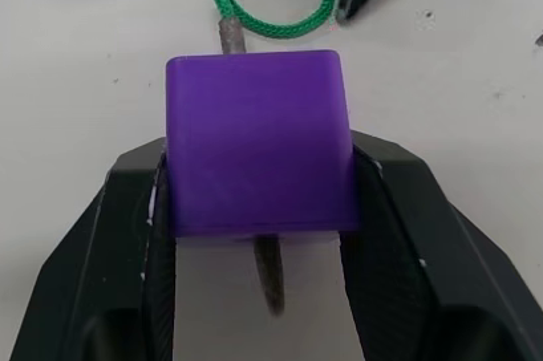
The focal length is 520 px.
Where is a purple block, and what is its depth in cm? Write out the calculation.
Pixel: (258, 142)
Endpoints: (167, 149), (350, 138)
Size in pixels = √((350 − 167)² + (149 − 138)²) = 183 px
Physical size ≈ 2.8 cm
Distance from the camera = focal length × physical size ÷ size in pixels = 520 × 2.8 ÷ 183 = 8.0 cm
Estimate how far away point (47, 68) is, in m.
0.114
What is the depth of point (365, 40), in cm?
11.3
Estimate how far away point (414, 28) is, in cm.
11.4
